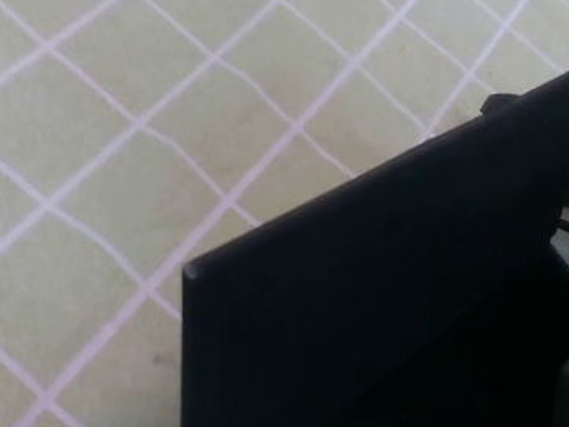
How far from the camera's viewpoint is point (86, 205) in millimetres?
287

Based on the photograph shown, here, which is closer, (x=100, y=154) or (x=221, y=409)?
(x=221, y=409)

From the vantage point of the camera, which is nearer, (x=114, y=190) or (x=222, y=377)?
(x=222, y=377)

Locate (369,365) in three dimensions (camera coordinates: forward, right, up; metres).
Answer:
(0.274, 0.025, -0.044)

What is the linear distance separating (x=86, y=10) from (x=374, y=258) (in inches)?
5.91

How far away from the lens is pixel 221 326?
201mm

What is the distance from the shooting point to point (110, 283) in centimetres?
27.7

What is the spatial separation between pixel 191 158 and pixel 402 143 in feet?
0.302

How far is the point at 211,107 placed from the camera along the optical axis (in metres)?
0.329

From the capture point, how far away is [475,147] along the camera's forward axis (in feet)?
0.817

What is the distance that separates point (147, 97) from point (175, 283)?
69mm

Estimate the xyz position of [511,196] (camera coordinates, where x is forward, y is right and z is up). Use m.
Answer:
(0.284, 0.068, 0.005)

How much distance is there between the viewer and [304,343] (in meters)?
0.235

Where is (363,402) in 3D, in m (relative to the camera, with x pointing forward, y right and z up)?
(0.280, 0.023, -0.056)

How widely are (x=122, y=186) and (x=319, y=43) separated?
11.5cm

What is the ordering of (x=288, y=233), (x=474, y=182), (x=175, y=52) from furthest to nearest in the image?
(x=175, y=52) → (x=474, y=182) → (x=288, y=233)

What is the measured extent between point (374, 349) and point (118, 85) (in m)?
0.124

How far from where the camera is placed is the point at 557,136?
286 millimetres

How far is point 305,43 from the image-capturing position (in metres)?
0.368

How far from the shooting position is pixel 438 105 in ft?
1.266

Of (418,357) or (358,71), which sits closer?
(418,357)

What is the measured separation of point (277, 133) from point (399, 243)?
0.343ft

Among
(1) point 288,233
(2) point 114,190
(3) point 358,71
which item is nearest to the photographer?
(1) point 288,233
